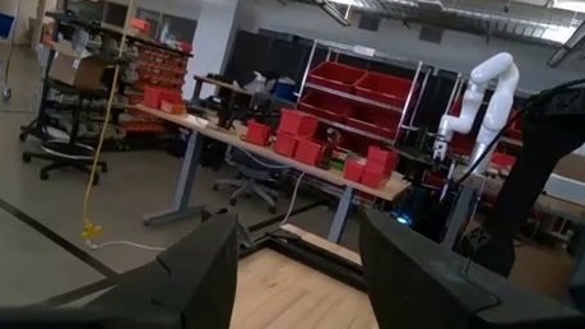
**Question:** How much farther away does pixel (423, 22) sit than pixel (101, 171)?
**Answer:** 0.84 m

**Question:** Estimate the real-world distance between pixel (340, 167) and pixel (144, 9).
**Answer:** 4.33 m

**Question:** depth check: pixel (340, 167) vs pixel (144, 9), which is farther
**Answer:** pixel (144, 9)

**Question:** Judge whether pixel (542, 29) lies more than 8 m away from the camera. Answer yes or no.
**Answer:** no

